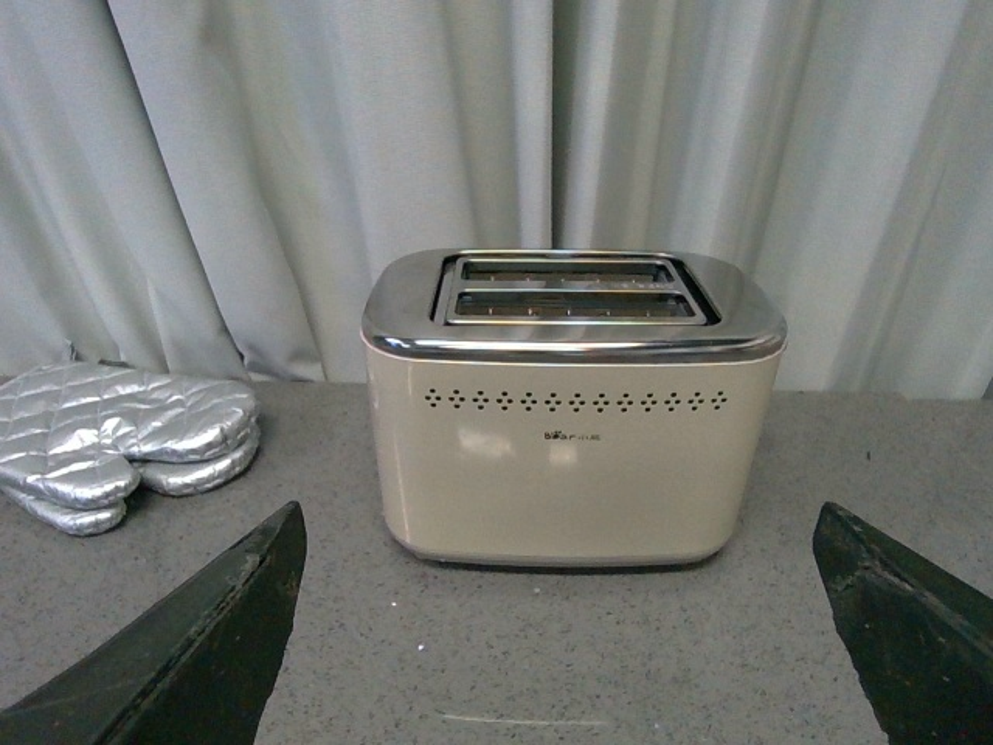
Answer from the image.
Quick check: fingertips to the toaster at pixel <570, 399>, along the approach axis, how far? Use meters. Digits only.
0.214
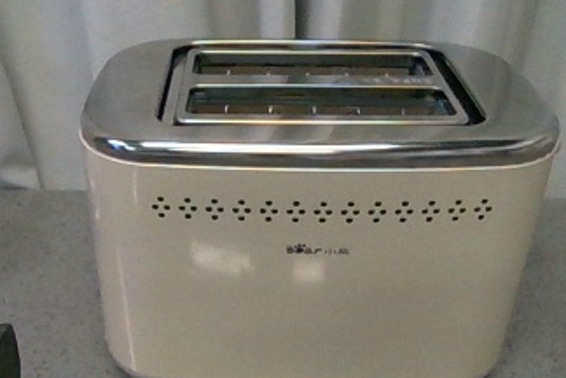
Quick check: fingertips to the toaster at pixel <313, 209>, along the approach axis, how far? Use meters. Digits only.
0.215
